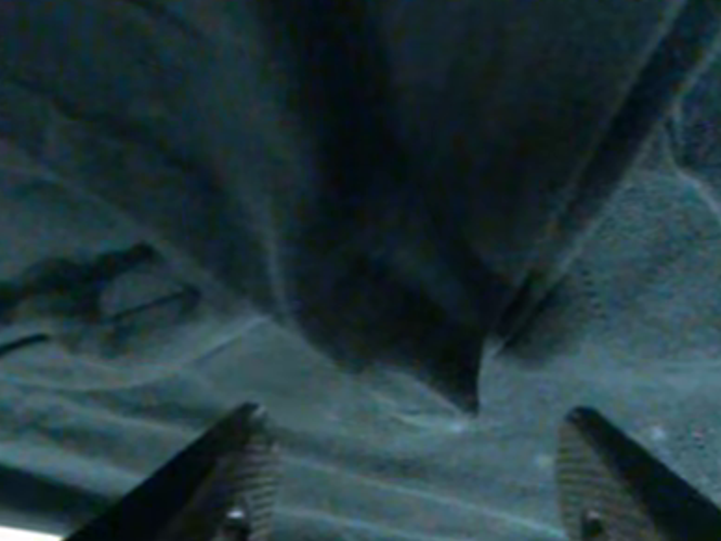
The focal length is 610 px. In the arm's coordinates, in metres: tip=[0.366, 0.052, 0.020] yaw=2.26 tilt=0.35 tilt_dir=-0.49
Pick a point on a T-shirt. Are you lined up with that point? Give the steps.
T-shirt: at (409, 160)
Going straight down, the gripper lands at: (447, 355)
Gap right in the image ≈ -0.010 m
Gap up in the image ≈ 0.035 m
Image right, in the arm's axes = (cos(yaw), sin(yaw)) = (cos(2.26), sin(2.26)) = (-0.636, 0.772)
Image up, in the arm's axes = (-sin(yaw), cos(yaw)) = (-0.772, -0.636)
Move = gap right × image right + gap up × image up = -0.010 × (-0.636, 0.772) + 0.035 × (-0.772, -0.636) = (-0.021, -0.030) m
Goal = tip + move = (0.366, 0.052) + (-0.021, -0.030) = (0.345, 0.022) m
Distance to move = √((-0.021)² + (-0.030)²) = 0.037 m
Lined up (within 0.02 m)? 0.037 ≥ 0.02, so no
